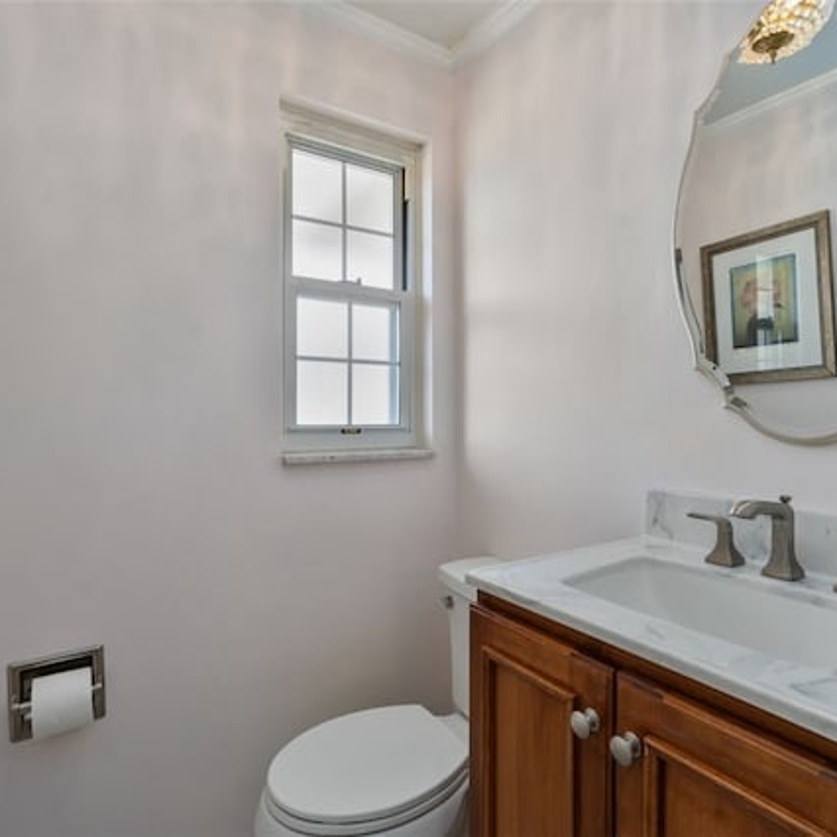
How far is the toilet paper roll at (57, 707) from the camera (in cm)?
133.8
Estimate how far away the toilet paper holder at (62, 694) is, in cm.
135.8
